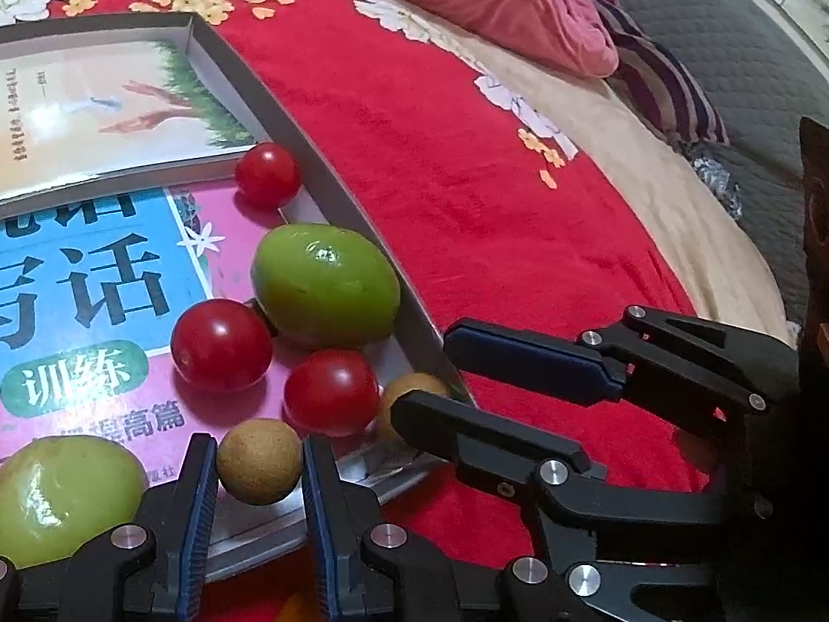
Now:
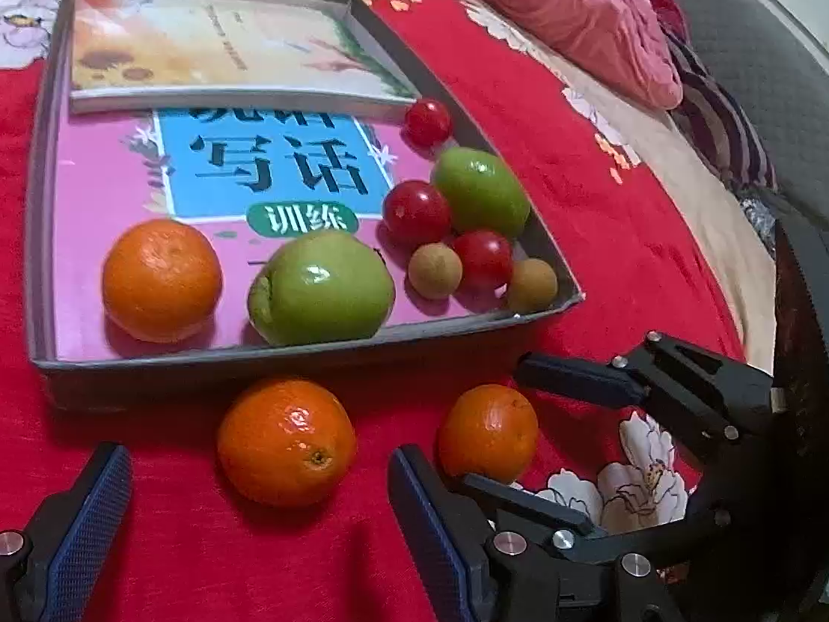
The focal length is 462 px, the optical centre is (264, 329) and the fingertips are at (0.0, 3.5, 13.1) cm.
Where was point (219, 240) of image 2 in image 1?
out of view
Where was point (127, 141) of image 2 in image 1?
out of view
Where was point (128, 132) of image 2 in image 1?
out of view
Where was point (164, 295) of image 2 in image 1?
out of view
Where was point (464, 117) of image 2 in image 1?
[317, 163]
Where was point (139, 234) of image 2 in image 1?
out of view
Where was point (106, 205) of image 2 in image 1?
out of view
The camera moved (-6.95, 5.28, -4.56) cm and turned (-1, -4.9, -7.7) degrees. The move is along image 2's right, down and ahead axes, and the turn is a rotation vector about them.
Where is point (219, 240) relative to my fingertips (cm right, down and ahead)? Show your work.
Match in image 1: out of view, so can't triangulate
Estimated depth ≈ 17.7 cm
Right of the camera = (x - centre x) × depth / focal length = (219 - 264) × 17.7 / 462 = -1.7 cm
Down from the camera = (y - centre y) × depth / focal length = (240 - 329) × 17.7 / 462 = -3.4 cm
Offset = (right, down, depth) - fingertips = (-1.7, -3.4, 17.7) - (0.0, 3.5, 13.1) = (-1.7, -6.9, 4.6) cm
Between the fingers? no
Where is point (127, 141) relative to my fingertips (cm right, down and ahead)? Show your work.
Match in image 1: out of view, so can't triangulate
Estimated depth ≈ 19.1 cm
Right of the camera ≈ -6.2 cm
Down from the camera ≈ -8.5 cm
Offset = (right, down, depth) - fingertips = (-6.2, -8.5, 19.1) - (0.0, 3.5, 13.1) = (-6.2, -12.0, 6.0) cm
Between the fingers? no
